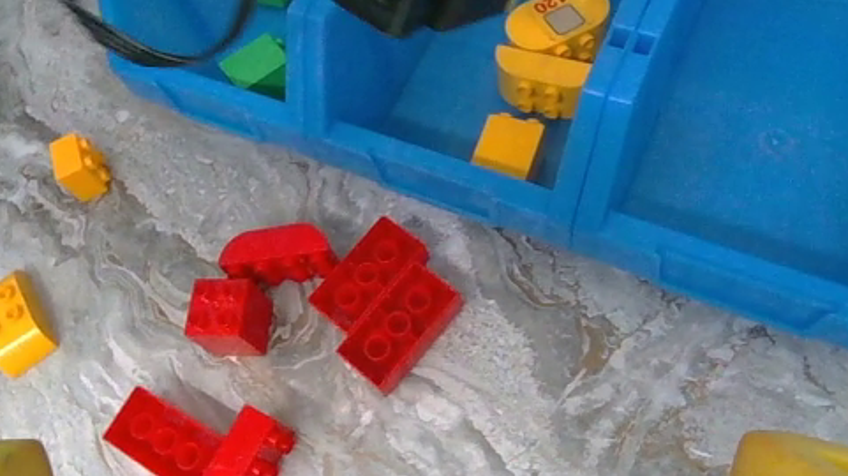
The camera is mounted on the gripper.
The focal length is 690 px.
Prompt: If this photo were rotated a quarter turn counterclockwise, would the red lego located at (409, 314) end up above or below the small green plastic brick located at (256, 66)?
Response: above

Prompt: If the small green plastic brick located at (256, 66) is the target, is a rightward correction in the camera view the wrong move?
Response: yes

